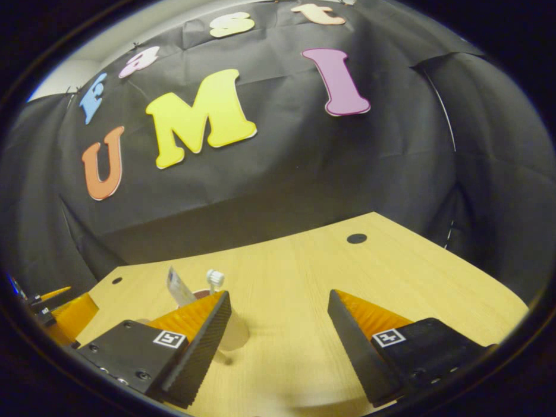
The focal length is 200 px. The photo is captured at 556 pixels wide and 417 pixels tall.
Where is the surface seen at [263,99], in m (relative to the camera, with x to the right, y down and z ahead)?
(-0.042, -0.373, 0.484)

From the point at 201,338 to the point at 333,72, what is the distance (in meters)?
0.682

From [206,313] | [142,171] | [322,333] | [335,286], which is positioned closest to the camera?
[206,313]

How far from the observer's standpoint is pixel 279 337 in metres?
0.225

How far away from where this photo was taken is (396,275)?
0.933ft

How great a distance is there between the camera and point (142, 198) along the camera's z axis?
0.546m

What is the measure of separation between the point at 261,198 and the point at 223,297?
1.451 ft

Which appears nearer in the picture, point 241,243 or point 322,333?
point 322,333

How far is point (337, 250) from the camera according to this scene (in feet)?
1.430

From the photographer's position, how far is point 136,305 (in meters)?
0.335

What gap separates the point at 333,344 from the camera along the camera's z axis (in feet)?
0.618

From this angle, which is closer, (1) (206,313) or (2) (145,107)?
(1) (206,313)

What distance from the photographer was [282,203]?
0.567 metres

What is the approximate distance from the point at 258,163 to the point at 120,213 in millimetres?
575

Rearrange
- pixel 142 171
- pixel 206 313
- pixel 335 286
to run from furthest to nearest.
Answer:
1. pixel 142 171
2. pixel 335 286
3. pixel 206 313

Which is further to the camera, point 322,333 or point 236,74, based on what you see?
point 236,74

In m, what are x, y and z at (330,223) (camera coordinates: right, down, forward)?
(0.169, 0.054, 0.596)

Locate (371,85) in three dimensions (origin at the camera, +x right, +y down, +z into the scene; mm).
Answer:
(303, -455, 435)

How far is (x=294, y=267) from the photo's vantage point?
16.21 inches

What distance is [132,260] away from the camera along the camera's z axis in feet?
1.966

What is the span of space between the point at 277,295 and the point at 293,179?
35.8cm

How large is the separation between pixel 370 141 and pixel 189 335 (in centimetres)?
62.1

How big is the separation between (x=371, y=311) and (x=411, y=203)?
2.043 feet
